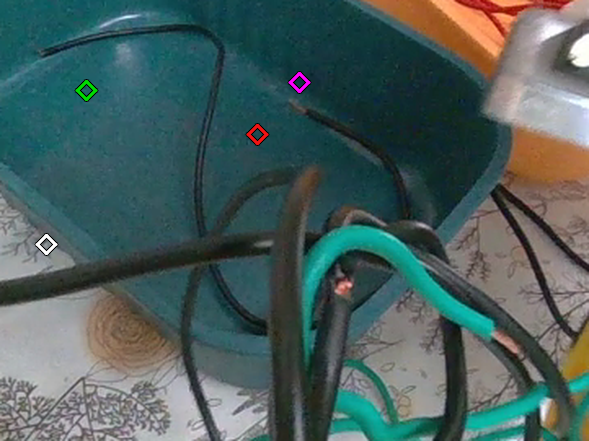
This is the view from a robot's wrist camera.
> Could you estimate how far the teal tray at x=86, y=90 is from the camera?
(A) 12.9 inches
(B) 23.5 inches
(A) 12.9 inches
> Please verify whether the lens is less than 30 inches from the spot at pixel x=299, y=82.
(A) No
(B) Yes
(B) Yes
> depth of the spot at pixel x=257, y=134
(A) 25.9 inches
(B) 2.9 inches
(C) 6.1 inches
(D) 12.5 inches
(D) 12.5 inches
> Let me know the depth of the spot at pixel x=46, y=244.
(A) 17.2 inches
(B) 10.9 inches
(B) 10.9 inches
